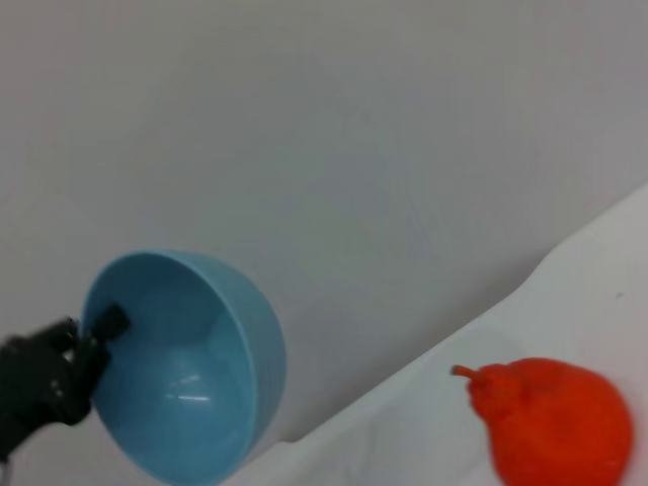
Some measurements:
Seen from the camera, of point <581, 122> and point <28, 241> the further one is point <28, 241>.
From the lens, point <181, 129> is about 20 inches away.
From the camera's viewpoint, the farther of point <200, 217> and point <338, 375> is point <338, 375>.
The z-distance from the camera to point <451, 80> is 18 inches.
